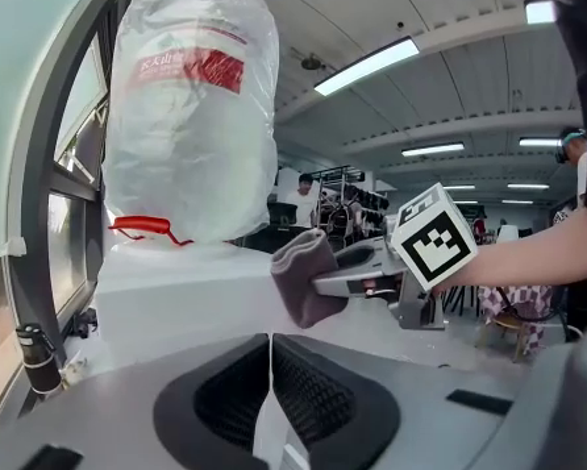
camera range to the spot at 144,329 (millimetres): 145
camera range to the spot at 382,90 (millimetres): 2314
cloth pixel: 306,278
